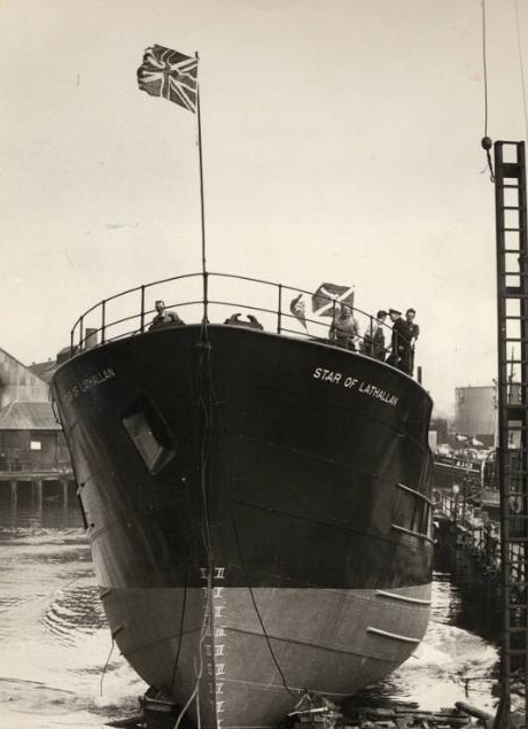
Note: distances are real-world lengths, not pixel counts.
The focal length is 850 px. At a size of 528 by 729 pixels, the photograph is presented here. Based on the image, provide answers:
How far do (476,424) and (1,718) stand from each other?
63.5m

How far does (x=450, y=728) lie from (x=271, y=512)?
10.8 feet

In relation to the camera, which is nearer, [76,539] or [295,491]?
[295,491]

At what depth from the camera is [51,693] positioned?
12.3m

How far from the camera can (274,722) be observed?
29.8 feet

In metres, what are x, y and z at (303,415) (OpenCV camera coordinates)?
(0.43, 0.55, 9.21)

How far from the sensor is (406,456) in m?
10.7

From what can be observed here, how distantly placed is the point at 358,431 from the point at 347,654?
103 inches

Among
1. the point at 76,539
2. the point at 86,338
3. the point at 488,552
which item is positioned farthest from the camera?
the point at 76,539

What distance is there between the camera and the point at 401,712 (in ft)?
33.9

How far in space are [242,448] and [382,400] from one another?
1965mm

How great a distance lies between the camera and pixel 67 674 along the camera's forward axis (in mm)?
13659

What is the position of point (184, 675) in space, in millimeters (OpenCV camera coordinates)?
(-862, 3361, 9142)

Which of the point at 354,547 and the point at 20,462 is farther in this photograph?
the point at 20,462

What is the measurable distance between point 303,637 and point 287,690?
58 centimetres

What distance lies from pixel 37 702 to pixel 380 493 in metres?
5.85

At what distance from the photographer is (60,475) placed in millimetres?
47571

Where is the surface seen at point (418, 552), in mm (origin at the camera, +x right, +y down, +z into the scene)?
(2132, 2601, 11704)

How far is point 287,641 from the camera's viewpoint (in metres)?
9.08

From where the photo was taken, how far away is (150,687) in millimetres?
10348

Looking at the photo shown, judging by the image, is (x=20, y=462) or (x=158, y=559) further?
(x=20, y=462)

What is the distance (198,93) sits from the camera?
956cm

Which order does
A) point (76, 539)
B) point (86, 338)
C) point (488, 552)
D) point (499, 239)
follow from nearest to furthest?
1. point (499, 239)
2. point (86, 338)
3. point (488, 552)
4. point (76, 539)
